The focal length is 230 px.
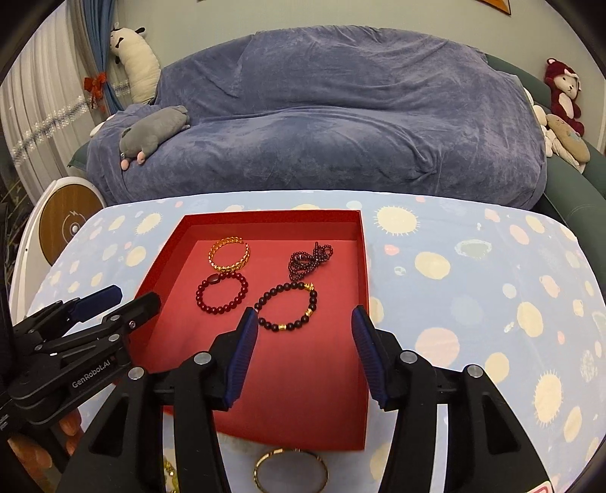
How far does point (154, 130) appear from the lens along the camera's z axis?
2.748 ft

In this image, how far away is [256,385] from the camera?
18.7cm

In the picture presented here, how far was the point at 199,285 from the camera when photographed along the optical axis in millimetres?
266

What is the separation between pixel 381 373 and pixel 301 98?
3.817ft

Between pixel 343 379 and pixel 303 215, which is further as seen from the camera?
pixel 303 215

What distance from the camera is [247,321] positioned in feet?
0.340

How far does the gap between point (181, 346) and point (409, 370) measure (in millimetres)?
235

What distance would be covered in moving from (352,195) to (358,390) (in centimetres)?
29.4

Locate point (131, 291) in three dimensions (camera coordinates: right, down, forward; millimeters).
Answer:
(-257, 53, 278)

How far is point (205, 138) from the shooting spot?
84.8 cm

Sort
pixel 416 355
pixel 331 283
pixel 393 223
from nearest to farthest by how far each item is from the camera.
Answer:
pixel 416 355 < pixel 331 283 < pixel 393 223

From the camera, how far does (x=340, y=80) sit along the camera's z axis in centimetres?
86.4

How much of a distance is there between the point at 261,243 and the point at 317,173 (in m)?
0.529

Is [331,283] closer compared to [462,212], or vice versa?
[331,283]

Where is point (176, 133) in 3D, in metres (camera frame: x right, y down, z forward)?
(-0.676, -0.645, 0.984)

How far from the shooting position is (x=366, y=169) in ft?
2.396

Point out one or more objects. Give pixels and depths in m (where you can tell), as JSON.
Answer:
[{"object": "bunched purple bead chain", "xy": [310, 259]}, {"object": "red tray", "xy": [362, 266], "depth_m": 0.224}, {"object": "dark red bead bracelet", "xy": [222, 293]}, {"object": "gold ring bangle", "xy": [290, 470]}]

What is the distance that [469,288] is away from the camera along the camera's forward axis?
0.752 ft
